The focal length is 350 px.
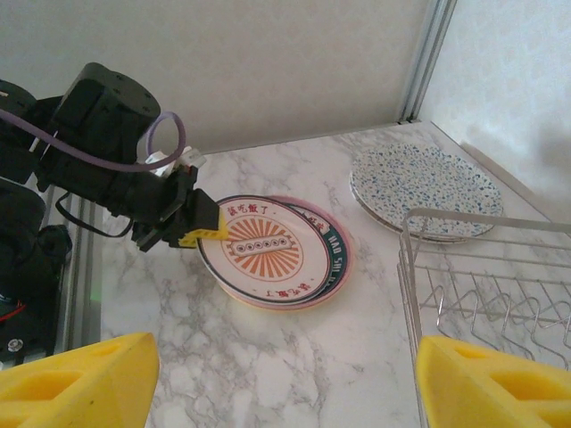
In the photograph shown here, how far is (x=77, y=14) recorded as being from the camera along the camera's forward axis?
51.4cm

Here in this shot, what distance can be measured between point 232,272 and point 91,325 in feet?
0.588

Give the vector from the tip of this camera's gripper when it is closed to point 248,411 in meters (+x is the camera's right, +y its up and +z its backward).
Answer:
(-0.038, -0.164, -0.265)

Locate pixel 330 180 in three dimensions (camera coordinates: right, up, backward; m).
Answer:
(0.082, 0.066, -0.637)

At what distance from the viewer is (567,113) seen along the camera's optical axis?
526mm

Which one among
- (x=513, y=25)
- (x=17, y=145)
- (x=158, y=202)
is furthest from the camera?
(x=513, y=25)

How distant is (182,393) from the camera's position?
0.367 meters

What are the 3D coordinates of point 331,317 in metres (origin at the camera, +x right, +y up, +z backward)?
(0.058, -0.126, -0.439)

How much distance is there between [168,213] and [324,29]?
502mm

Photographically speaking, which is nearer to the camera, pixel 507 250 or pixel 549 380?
pixel 549 380

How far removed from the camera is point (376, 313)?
44.7 cm

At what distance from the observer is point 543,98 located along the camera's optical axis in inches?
21.90

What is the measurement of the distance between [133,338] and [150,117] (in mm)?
265

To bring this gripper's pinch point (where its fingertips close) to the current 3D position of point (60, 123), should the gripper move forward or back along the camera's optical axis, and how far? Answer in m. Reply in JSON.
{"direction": "forward", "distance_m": 0.200}

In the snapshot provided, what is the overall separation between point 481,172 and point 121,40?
0.655 m

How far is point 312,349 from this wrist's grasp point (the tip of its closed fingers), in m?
0.339

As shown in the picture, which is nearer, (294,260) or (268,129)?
(294,260)

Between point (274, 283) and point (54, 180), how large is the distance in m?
0.258

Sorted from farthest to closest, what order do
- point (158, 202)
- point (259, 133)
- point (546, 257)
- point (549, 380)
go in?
point (259, 133) → point (546, 257) → point (158, 202) → point (549, 380)

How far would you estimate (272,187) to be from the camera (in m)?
0.616

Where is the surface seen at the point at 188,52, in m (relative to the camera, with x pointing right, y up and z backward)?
(-0.167, 0.286, -0.605)

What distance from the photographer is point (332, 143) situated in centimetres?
72.5

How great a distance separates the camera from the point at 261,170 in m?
0.648

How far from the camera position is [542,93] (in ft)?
1.825

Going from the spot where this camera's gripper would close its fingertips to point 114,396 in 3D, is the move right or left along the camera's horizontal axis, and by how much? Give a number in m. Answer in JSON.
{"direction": "left", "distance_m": 0.036}

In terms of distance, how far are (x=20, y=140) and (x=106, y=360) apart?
0.986ft

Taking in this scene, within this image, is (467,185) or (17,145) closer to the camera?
(17,145)
